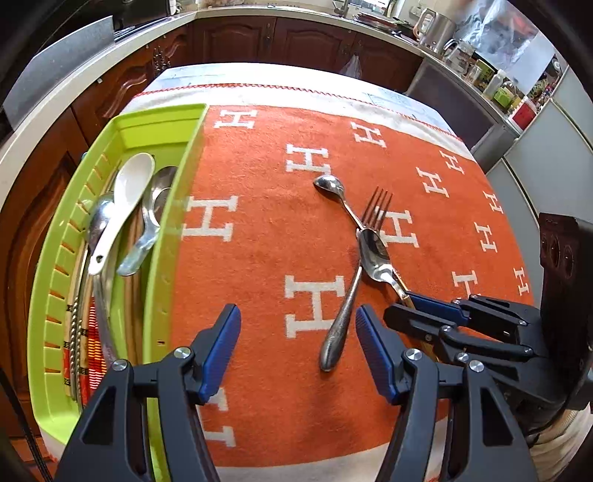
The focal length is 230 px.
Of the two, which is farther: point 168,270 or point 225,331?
point 168,270

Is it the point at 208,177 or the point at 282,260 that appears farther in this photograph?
the point at 208,177

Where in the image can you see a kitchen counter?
(55, 111)

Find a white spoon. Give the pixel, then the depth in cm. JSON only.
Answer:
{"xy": [122, 200], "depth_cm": 14.4}

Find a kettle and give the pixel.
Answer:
(433,29)

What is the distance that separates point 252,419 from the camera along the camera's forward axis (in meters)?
0.117

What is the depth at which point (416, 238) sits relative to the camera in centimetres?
20.6

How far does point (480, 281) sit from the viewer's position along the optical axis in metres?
0.201

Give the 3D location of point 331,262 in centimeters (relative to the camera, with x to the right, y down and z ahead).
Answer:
(2.8, 0.8, 17.7)

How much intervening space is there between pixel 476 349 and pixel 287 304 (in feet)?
0.417

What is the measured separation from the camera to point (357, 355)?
14.8 centimetres

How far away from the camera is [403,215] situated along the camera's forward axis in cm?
21.6

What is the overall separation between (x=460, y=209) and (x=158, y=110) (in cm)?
38.4

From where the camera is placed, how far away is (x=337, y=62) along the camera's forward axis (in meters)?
0.788

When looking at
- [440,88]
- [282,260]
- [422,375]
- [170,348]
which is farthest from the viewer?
[440,88]

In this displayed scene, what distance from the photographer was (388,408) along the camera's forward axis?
132mm

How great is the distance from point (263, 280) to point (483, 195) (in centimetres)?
38.8

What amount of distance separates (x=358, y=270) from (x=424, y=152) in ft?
0.829

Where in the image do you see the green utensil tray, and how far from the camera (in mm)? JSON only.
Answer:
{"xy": [169, 222], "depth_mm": 124}

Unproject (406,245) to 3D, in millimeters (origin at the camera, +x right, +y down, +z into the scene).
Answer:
(106, -6, 199)

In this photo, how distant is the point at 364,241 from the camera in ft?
0.588
